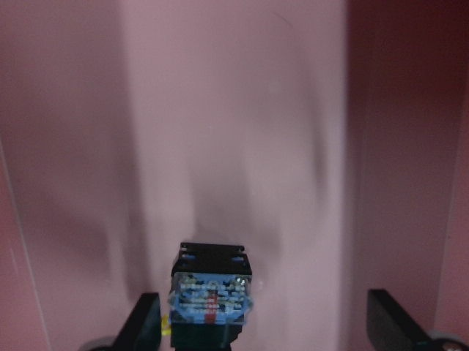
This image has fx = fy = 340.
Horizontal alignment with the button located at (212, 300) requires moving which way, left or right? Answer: left
